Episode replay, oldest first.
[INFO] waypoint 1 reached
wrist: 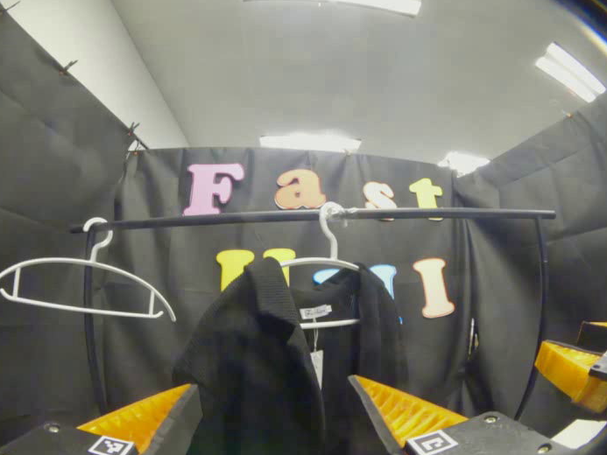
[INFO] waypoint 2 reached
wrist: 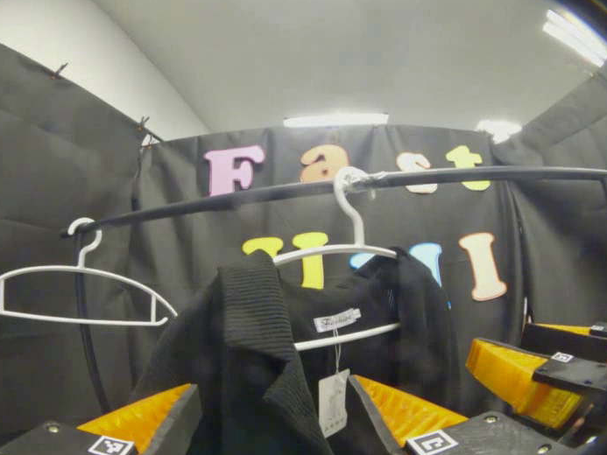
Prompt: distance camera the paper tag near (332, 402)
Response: The paper tag near (332, 402) sits about 0.8 feet away.

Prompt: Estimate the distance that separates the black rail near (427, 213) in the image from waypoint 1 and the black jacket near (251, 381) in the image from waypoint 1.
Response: ~1.3 feet

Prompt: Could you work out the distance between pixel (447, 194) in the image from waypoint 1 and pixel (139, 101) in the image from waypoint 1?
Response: I get 7.8 feet.

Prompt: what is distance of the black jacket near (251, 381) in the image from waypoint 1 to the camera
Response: Around 0.8 feet.

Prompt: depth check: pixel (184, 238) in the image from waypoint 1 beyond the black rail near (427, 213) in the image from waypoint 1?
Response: yes

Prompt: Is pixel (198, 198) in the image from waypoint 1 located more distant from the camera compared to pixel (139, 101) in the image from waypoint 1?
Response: no

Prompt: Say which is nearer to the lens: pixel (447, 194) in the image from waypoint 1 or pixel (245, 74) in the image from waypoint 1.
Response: Should be pixel (447, 194) in the image from waypoint 1.

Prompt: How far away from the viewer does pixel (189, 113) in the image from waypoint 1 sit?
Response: That's 8.5 feet.

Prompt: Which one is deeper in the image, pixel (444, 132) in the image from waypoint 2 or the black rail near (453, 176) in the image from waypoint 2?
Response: pixel (444, 132) in the image from waypoint 2

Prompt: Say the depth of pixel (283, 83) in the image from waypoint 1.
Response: Close to 7.5 feet.

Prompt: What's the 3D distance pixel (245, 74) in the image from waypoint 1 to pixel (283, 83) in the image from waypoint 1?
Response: Somewhere around 1.2 feet.

